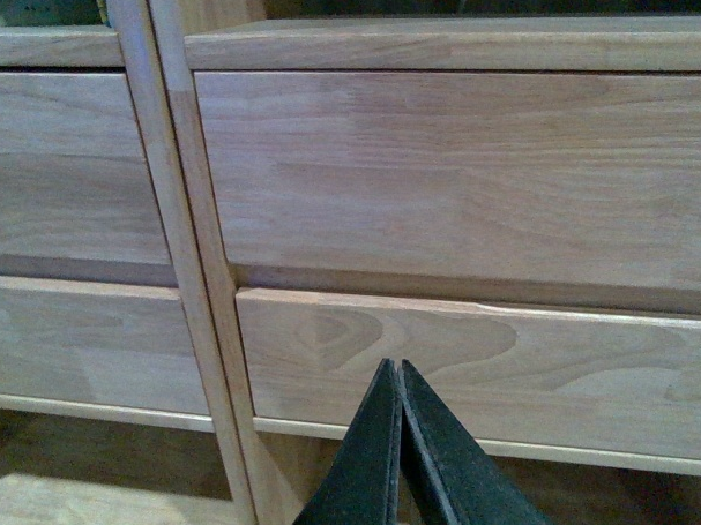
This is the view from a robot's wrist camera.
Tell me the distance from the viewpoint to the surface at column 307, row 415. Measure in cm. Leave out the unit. 43.8
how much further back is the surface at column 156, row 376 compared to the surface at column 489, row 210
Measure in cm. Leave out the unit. 12.9
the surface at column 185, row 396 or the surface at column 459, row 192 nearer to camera surface at column 459, row 192
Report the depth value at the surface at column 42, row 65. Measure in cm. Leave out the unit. 30.3
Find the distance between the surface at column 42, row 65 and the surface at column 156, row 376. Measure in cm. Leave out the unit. 27.5
